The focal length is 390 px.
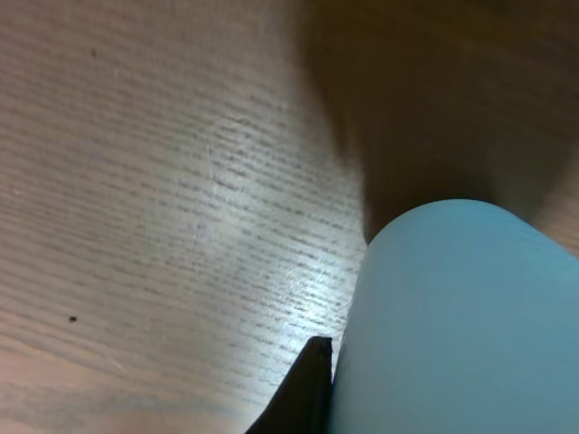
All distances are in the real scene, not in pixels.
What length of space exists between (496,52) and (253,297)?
11.4 cm

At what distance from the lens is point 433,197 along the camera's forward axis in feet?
0.408

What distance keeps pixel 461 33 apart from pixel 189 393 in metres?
0.174

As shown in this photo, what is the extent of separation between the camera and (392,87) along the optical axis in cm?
11.1

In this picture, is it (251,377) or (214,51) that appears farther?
(251,377)

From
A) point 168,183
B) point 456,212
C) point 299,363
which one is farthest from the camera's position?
point 168,183

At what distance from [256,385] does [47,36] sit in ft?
0.476

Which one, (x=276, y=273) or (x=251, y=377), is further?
(x=251, y=377)

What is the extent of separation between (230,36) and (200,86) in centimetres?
1.7

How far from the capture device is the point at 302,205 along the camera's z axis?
131 mm

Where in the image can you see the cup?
(496, 326)

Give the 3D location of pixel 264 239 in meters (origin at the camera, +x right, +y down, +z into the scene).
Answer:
(-0.008, 0.008, 0.138)

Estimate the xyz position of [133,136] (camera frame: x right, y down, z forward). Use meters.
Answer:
(-0.048, -0.025, 0.127)

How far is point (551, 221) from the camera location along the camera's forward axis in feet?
0.401

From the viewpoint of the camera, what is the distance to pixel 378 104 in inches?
4.47

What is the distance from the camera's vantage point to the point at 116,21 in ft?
0.370

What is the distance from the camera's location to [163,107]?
12.2 centimetres

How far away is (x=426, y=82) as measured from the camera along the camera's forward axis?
0.109 m
